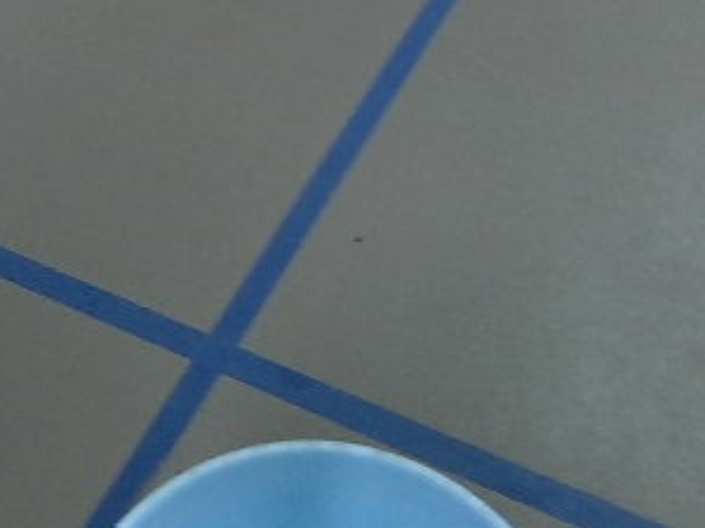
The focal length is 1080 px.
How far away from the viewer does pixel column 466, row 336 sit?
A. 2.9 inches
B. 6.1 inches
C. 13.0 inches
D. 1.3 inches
C.
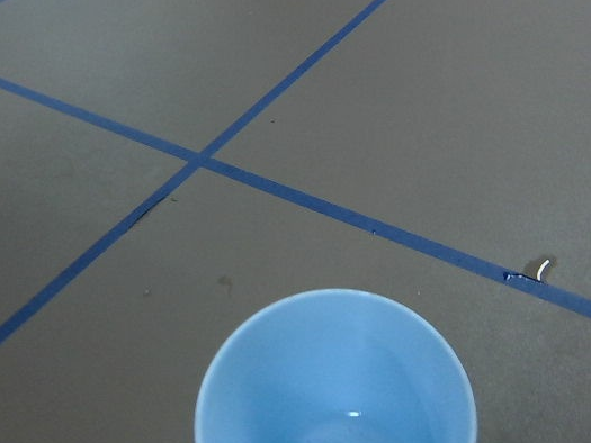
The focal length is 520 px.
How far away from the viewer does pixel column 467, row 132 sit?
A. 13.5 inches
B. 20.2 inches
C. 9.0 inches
A.
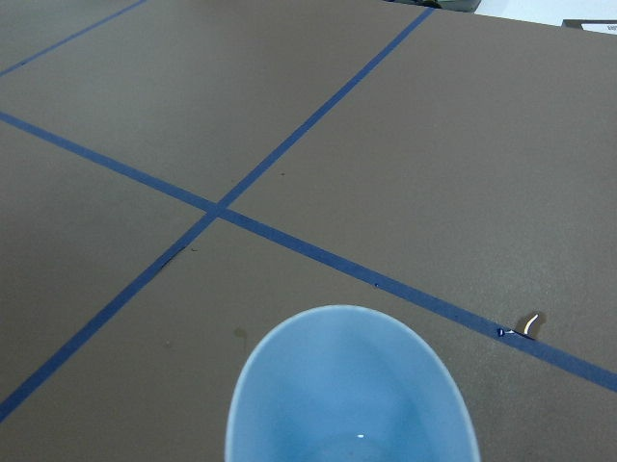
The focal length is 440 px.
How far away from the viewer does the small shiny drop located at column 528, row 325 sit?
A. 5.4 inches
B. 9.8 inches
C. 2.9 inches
B.
